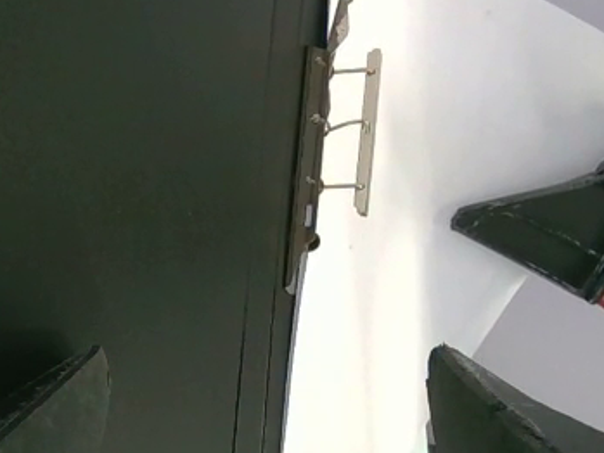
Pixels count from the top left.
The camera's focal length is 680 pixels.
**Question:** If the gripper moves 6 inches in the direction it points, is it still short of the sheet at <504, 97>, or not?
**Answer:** yes

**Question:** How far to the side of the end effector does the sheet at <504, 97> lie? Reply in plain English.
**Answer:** Taken left-right from the claw, the sheet at <504, 97> is located 5.3 inches to the right.

